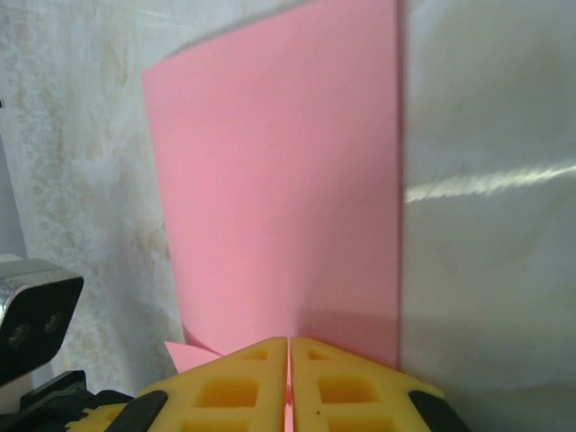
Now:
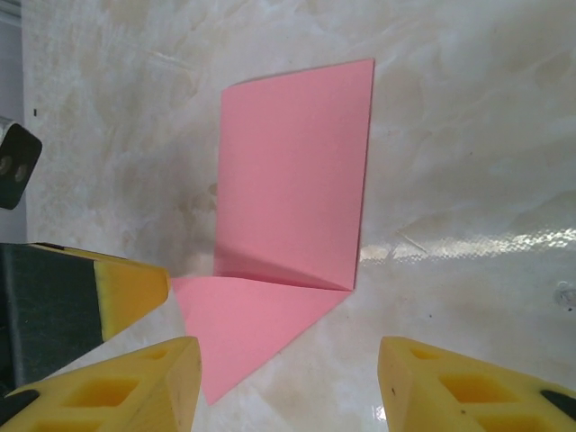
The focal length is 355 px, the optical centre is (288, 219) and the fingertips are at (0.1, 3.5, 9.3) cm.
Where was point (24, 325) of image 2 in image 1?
out of view
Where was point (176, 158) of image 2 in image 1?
[123, 177]
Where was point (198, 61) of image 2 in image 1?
[121, 24]
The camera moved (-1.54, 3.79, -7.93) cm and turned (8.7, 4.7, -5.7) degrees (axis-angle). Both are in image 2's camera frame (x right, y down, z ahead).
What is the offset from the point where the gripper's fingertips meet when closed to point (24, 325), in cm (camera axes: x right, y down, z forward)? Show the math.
In image 1: out of view, so can't triangulate
Estimated depth ≈ 13.1 cm
Right of the camera ≈ -9.9 cm
Down from the camera ≈ 4.0 cm
Offset = (right, down, depth) - fingertips = (-9.9, 4.0, 13.1) - (0.1, 3.5, 9.3) = (-10.0, 0.5, 3.8) cm
Between the fingers? no
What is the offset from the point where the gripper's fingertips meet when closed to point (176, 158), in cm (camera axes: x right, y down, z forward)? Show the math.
In image 1: (123, 177)
Lens distortion: small
With the camera's turn undone = (123, 177) rotated by (-8.7, -4.7, 5.7) degrees = (91, 212)
Shift in x = 91 - 176 = -85 px
Pixels from centre = 91 - 288 = -197 px
Depth = (focal length * move right - pixels from centre * move ahead) / shift = (355 * (-1.54) - (-197) * (-7.93)) / (-85) = (-546.7 - 1562.21) / (-85) = -2108.91 / (-85) = 24.8 cm
Right of the camera = (x - centre x) * depth / focal length = (176 - 288) * 24.8 / 355 = -7.8 cm
Down from the camera = (y - centre y) * depth / focal length = (158 - 219) * 24.8 / 355 = -4.3 cm
Offset = (right, down, depth) - fingertips = (-7.8, -4.3, 24.8) - (0.1, 3.5, 9.3) = (-7.9, -7.8, 15.5) cm
Between the fingers? no
